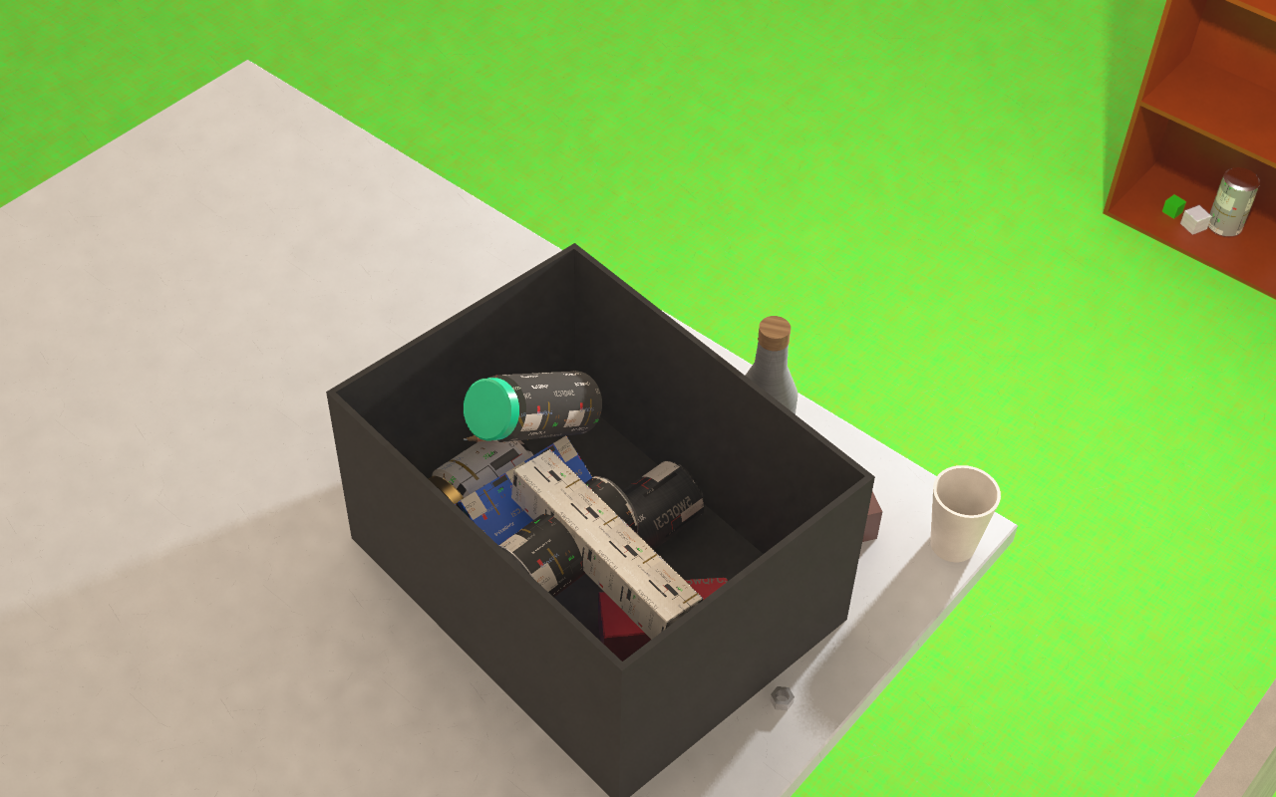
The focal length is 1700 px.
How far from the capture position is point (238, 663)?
5.262 feet

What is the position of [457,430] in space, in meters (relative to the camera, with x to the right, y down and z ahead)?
(-0.183, 0.033, 1.715)

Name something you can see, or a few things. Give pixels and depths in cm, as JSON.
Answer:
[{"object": "nut", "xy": [784, 692], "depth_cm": 158.8}, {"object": "jar", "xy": [532, 405], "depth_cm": 150.7}]

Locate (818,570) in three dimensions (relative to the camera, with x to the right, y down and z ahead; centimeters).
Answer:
(16.2, 15.4, 152.2)

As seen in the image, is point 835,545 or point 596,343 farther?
point 596,343

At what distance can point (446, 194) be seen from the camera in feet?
6.737

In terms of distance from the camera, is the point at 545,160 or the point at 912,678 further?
the point at 545,160

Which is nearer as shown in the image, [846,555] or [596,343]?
[846,555]

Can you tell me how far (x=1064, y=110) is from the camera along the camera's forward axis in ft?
11.427

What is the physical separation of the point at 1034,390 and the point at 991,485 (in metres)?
1.345

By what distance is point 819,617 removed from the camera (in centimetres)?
159.4

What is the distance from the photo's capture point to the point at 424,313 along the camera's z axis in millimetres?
1918

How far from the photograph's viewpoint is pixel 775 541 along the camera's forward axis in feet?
5.471

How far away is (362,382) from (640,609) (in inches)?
13.38

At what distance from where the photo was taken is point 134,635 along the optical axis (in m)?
1.622

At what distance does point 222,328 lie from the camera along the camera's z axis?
189.6 cm

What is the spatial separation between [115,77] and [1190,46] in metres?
2.129

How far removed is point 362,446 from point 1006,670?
1361mm
